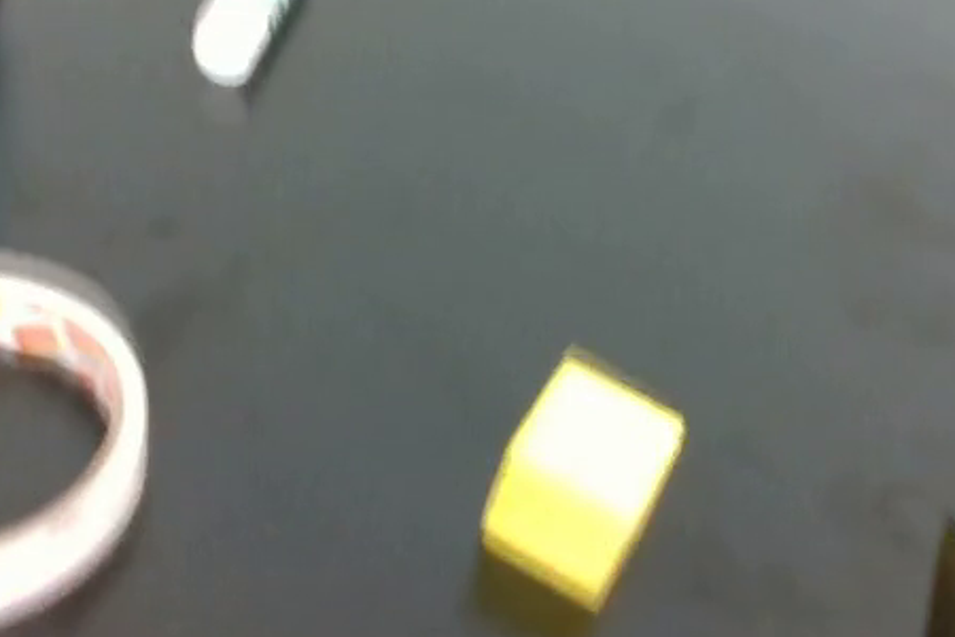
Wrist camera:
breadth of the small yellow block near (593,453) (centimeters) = 4.0
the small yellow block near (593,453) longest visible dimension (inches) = 2.3
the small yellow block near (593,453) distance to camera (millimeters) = 342
